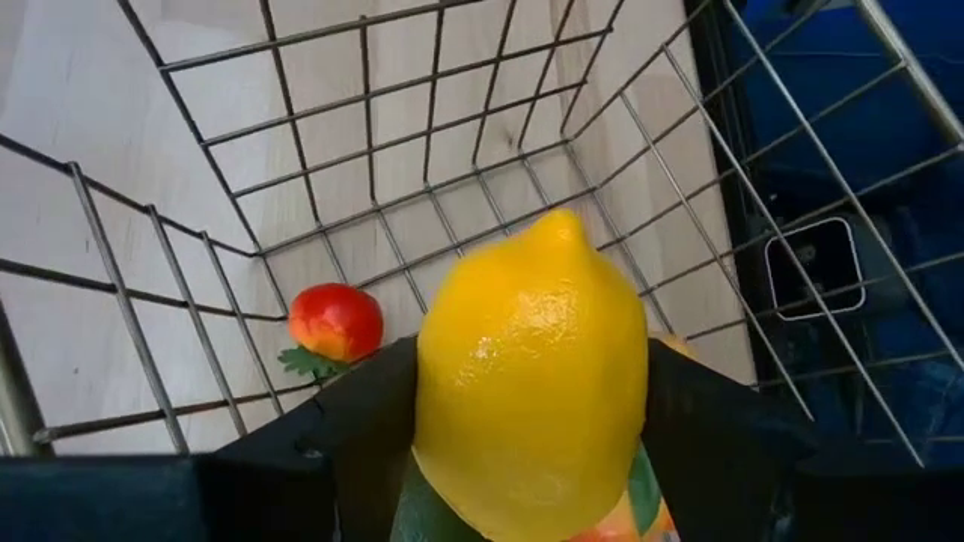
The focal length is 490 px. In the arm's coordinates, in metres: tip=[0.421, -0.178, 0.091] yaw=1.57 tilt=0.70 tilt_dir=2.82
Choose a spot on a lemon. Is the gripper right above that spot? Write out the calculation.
Lemon: pixel (530, 374)
Spot straight below the gripper: (531, 361)
Error right in the image ≈ -0.008 m
Error up in the image ≈ -0.006 m
Image right, in the arm's axes = (cos(yaw), sin(yaw)) = (cos(1.57), sin(1.57)) = (0.001, 1.000)
Image up, in the arm's axes = (-sin(yaw), cos(yaw)) = (-1.000, 0.001)
Move = error right * image right + error up * image up = -0.008 * (0.001, 1.000) + (-0.006) * (-1.000, 0.001) = (0.006, -0.008) m
New position = tip + move = (0.421, -0.178) + (0.006, -0.008) = (0.427, -0.186) m
Length of the move = sqrt(0.006^2 + (-0.008)^2) = 0.010 m
Lined up (within 0.02 m)? 0.010 < 0.02, so yes
